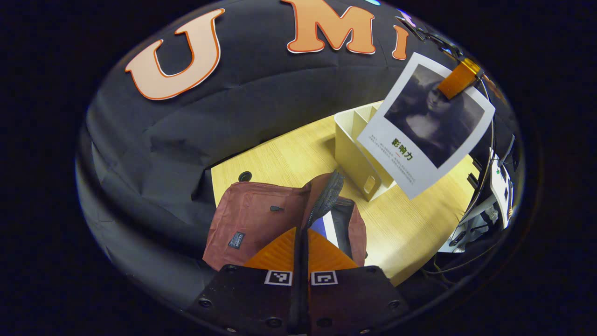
foreground pick, the point at (226, 103) vs the point at (229, 136): The point at (226, 103)
spatial distance the point at (229, 136) to the point at (308, 72): 37.7 cm
distance camera to the point at (267, 131): 57.3 cm
the point at (329, 110) distance from viewpoint: 61.6 cm
the point at (329, 110) → the point at (253, 79) length: 39.1 cm
the point at (252, 173) z distance from camera: 56.2 cm
